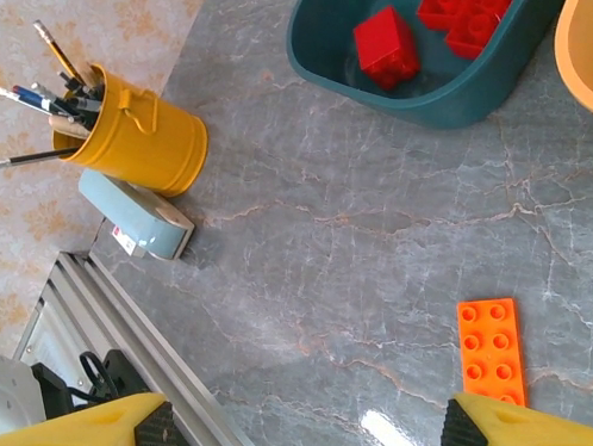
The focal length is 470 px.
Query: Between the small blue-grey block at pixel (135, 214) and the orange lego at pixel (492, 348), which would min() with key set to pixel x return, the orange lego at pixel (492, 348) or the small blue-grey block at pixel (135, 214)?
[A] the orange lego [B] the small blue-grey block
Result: [B] the small blue-grey block
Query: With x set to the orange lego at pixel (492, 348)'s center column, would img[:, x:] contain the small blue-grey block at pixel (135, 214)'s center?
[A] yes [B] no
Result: [B] no
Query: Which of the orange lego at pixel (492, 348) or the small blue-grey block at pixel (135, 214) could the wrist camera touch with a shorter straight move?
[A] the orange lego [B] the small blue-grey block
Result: [A] the orange lego
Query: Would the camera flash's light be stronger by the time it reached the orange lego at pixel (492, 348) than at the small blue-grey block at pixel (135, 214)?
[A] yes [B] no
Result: [A] yes
